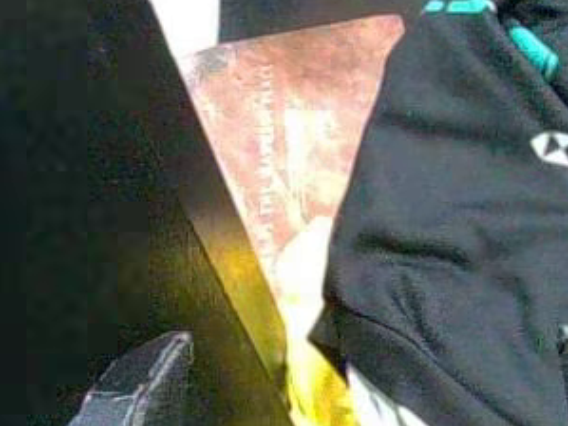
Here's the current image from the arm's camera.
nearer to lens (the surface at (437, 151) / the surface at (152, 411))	the surface at (152, 411)
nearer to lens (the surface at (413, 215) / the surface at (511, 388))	the surface at (511, 388)
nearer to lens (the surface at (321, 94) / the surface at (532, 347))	the surface at (532, 347)
